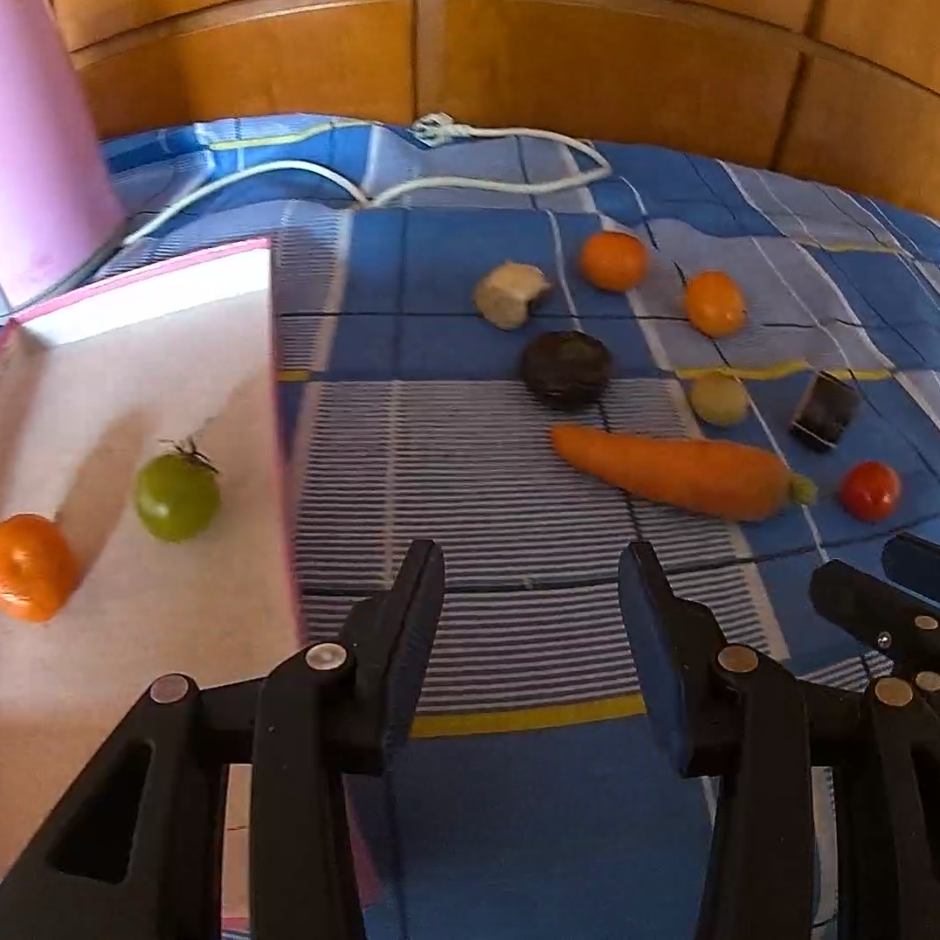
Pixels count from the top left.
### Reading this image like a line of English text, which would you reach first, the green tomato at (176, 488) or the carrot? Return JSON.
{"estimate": "the green tomato"}

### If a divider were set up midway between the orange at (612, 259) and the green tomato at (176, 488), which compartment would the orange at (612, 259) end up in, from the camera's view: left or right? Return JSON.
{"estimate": "right"}

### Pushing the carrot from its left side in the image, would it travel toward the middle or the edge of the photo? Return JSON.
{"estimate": "the edge"}

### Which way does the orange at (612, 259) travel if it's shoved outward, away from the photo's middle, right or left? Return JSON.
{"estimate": "right"}

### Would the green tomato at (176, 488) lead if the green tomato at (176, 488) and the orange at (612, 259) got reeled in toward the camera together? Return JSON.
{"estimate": "yes"}

